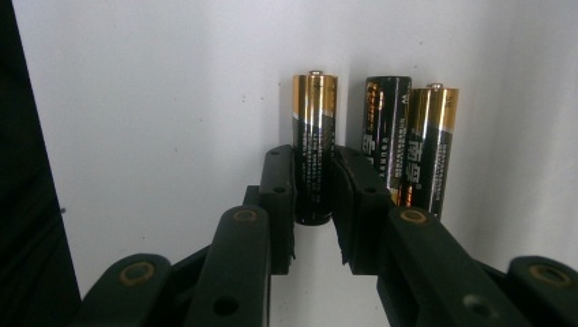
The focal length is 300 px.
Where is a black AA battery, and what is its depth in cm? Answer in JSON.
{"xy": [387, 89], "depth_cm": 9.0}
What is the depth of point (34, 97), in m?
0.10
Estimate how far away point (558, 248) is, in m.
0.12
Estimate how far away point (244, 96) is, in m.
0.10
